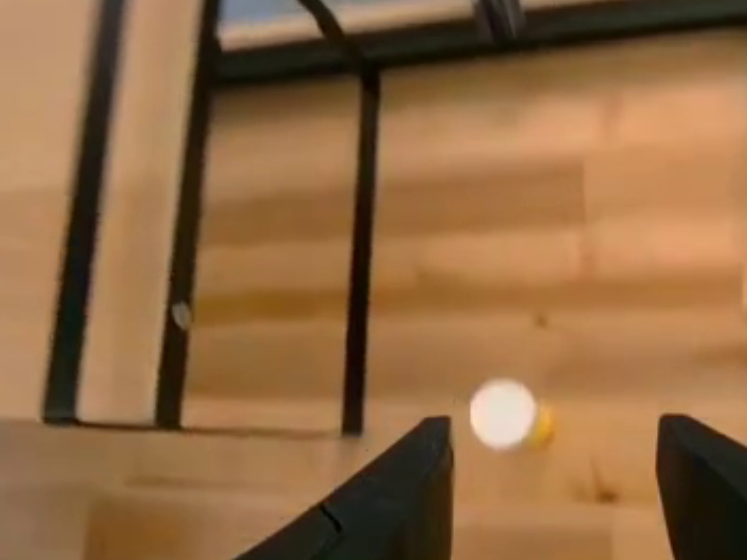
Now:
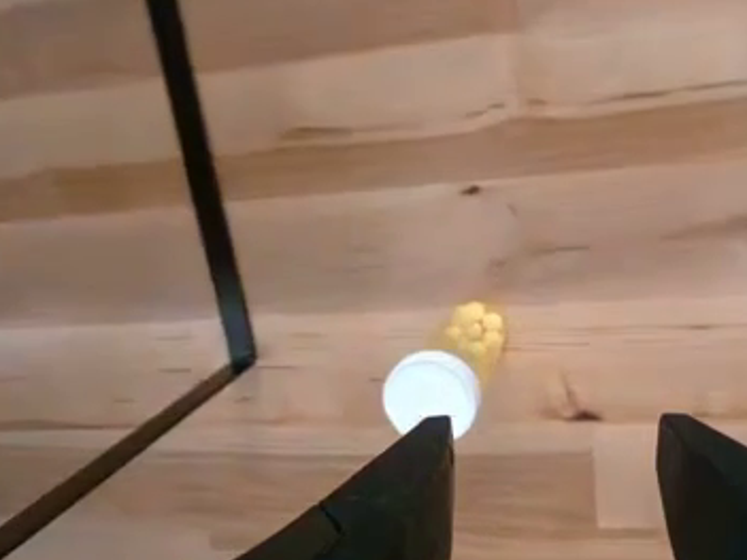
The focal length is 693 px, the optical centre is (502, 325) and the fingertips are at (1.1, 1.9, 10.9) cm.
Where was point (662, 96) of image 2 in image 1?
[671, 266]
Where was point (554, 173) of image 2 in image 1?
[597, 312]
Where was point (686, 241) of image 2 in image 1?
[684, 363]
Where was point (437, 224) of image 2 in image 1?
[514, 344]
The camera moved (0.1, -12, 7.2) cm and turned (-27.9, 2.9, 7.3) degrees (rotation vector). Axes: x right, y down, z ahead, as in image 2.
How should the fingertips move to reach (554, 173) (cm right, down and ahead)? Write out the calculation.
In image 1: (597, 312)
Lens distortion: small
Without the rotation = (597, 312) rotated by (27.9, -2.9, -7.3) degrees = (545, -69)
Shift in y = -69 − 173 = -242 px
Pixels from centre = -69 − 325 = -394 px
Depth = (focal length × move down − pixels from centre × move ahead) ÷ shift = (693 × (-12) − (-394) × 7.2) ÷ (-242) = (-8316 − (-2836.8)) ÷ (-242) = -5479.2 ÷ (-242) = 22.6 cm
Right of the camera = (x − centre x) × depth ÷ focal length = (554 − 502) × 22.6 ÷ 693 = 1.7 cm
Down from the camera = (y − centre y) × depth ÷ focal length = (173 − 325) × 22.6 ÷ 693 = -5.0 cm
Offset = (right, down, depth) − fingertips = (1.7, -5.0, 22.6) − (1.1, 1.9, 10.9) = (0.6, -6.9, 11.7) cm
Between the fingers? no
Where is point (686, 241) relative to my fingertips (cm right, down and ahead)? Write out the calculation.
In image 1: (684, 363)
Lens distortion: small
Without the rotation = (684, 363) rotated by (27.9, -2.9, -7.3) degrees = (644, -17)
Shift in y = -17 − 241 = -258 px
Pixels from centre = -17 − 325 = -342 px
Depth = (focal length × move down − pixels from centre × move ahead) ÷ shift = (693 × (-12) − (-342) × 7.2) ÷ (-258) = (-8316 − (-2462.4)) ÷ (-258) = -5853.6 ÷ (-258) = 22.7 cm
Right of the camera = (x − centre x) × depth ÷ focal length = (686 − 502) × 22.7 ÷ 693 = 6.0 cm
Down from the camera = (y − centre y) × depth ÷ focal length = (241 − 325) × 22.7 ÷ 693 = -2.8 cm
Offset = (right, down, depth) − fingertips = (6.0, -2.8, 22.7) − (1.1, 1.9, 10.9) = (4.9, -4.7, 11.8) cm
Between the fingers? no
